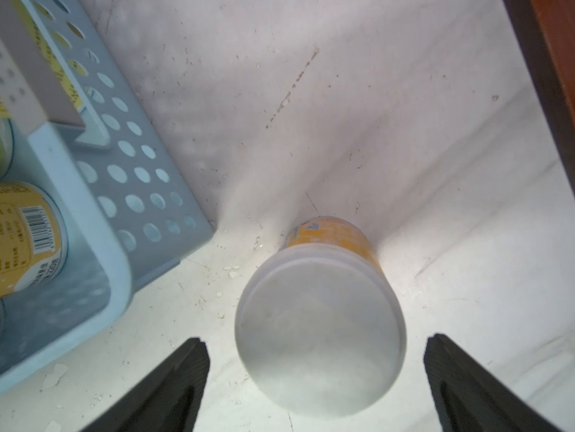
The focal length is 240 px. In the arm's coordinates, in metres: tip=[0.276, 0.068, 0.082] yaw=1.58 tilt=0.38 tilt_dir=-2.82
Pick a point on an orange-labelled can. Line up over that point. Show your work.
Orange-labelled can: at (320, 336)
Going straight down, the gripper lands at: (315, 349)
Offset right in the picture ≈ 0.002 m
Offset up in the picture ≈ 0.007 m
Picture right, in the arm's axes = (cos(yaw), sin(yaw)) = (cos(1.58), sin(1.58)) = (-0.009, 1.000)
Picture up, in the arm's axes = (-sin(yaw), cos(yaw)) = (-1.000, -0.009)
Move = offset right × picture right + offset up × picture up = 0.002 × (-0.009, 1.000) + 0.007 × (-1.000, -0.009) = (-0.007, 0.002) m
Target = tip + move = (0.276, 0.068) + (-0.007, 0.002) = (0.269, 0.070) m
Length of the move = √((-0.007)² + 0.002²) = 0.007 m
Lined up before moving (within 0.02 m)? 0.007 < 0.02, so yes
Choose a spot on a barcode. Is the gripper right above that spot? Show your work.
Barcode: at (37, 228)
Going straight down, the gripper lands at: (315, 349)
Offset right in the picture ≈ -0.197 m
Offset up in the picture ≈ 0.031 m
Picture right, in the arm's axes = (cos(yaw), sin(yaw)) = (cos(1.58), sin(1.58)) = (-0.009, 1.000)
Picture up, in the arm's axes = (-sin(yaw), cos(yaw)) = (-1.000, -0.009)
Move = offset right × picture right + offset up × picture up = -0.197 × (-0.009, 1.000) + 0.031 × (-1.000, -0.009) = (-0.029, -0.197) m
Target = tip + move = (0.276, 0.068) + (-0.029, -0.197) = (0.247, -0.129) m
Length of the move = √((-0.029)² + (-0.197)²) = 0.199 m
Lined up (within 0.02 m)? 0.199 ≥ 0.02, so no
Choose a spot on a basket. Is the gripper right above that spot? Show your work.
Basket: at (96, 232)
Going straight down, the gripper lands at: (315, 349)
Offset right in the picture ≈ -0.075 m
Offset up in the picture ≈ 0.045 m
Picture right, in the arm's axes = (cos(yaw), sin(yaw)) = (cos(1.58), sin(1.58)) = (-0.009, 1.000)
Picture up, in the arm's axes = (-sin(yaw), cos(yaw)) = (-1.000, -0.009)
Move = offset right × picture right + offset up × picture up = -0.075 × (-0.009, 1.000) + 0.045 × (-1.000, -0.009) = (-0.044, -0.075) m
Target = tip + move = (0.276, 0.068) + (-0.044, -0.075) = (0.232, -0.007) m
Length of the move = √((-0.044)² + (-0.075)²) = 0.087 m
Lined up (within 0.02 m)? 0.087 ≥ 0.02, so no
